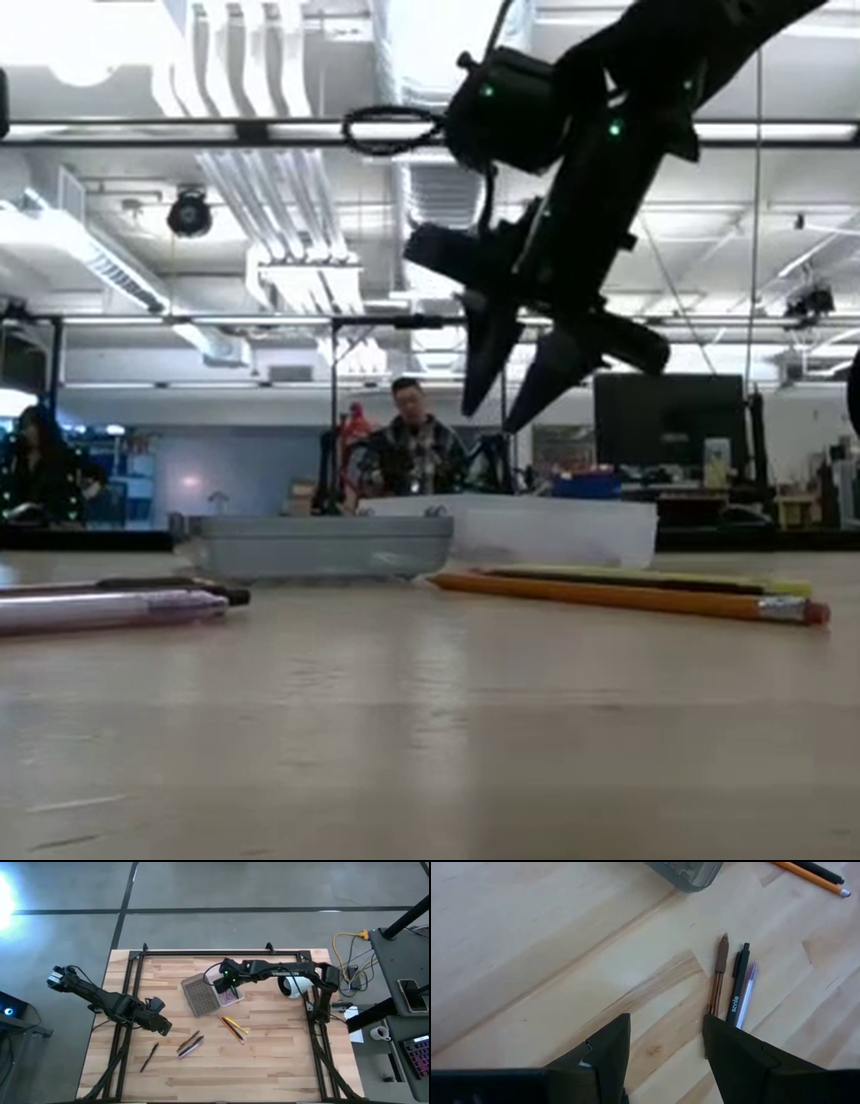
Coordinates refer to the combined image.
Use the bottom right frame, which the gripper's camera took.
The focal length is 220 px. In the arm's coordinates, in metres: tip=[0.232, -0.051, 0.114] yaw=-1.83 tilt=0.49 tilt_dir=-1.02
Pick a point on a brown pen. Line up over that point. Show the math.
Brown pen: pixel (719, 976)
Where the gripper would land: (617, 1004)
Gap right in the image ≈ 0.115 m
Gap up in the image ≈ 0.030 m
Image right, in the arm's axes = (cos(yaw), sin(yaw)) = (cos(-1.83), sin(-1.83)) = (-0.256, -0.967)
Image up, in the arm's axes = (-sin(yaw), cos(yaw)) = (0.967, -0.256)
Move = gap right · image right + gap up · image up = 0.115 · (-0.256, -0.967) + 0.030 · (0.967, -0.256) = (0.000, -0.119) m
Goal = tip + move = (0.232, -0.051) + (0.000, -0.119) = (0.232, -0.170) m
Length of the move = √(0.000² + (-0.119)²) = 0.119 m
Lined up before the move (within 0.02 m)? 0.119 ≥ 0.02, so no
